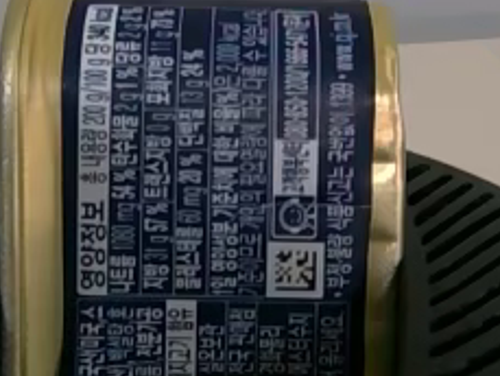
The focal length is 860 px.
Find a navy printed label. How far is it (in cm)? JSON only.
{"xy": [217, 110], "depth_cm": 9.9}
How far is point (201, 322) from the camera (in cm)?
10.0
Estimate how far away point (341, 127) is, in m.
0.100
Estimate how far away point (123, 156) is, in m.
0.098
